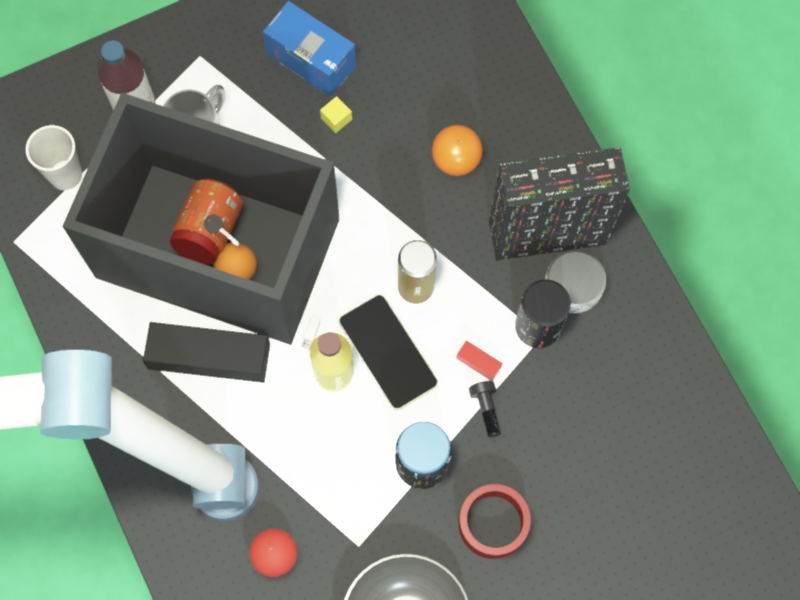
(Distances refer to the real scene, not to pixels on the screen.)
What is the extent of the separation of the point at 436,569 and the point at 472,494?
0.361 feet

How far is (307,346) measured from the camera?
6.676 feet

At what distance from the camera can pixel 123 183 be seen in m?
2.010

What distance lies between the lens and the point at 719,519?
77.80 inches

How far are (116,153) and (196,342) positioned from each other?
0.916ft

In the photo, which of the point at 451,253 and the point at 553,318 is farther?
the point at 451,253

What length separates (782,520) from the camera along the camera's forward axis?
1976mm

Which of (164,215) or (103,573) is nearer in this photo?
(164,215)

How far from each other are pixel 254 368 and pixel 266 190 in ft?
0.845

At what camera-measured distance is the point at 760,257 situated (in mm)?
2996

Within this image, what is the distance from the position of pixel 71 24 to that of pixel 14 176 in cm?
111.7

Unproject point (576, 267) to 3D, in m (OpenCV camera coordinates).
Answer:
(0.250, -0.046, 2.043)

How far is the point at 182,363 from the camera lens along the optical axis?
1.983 m

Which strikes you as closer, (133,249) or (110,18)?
(133,249)

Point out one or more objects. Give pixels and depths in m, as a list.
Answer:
- can (579, 278): 2.039 m
- jar (422, 455): 1.879 m

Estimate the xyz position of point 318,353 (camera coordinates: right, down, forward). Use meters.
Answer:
(-0.107, 0.070, 1.901)

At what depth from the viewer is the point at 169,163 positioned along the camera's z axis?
2081mm

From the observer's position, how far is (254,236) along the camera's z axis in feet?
6.846
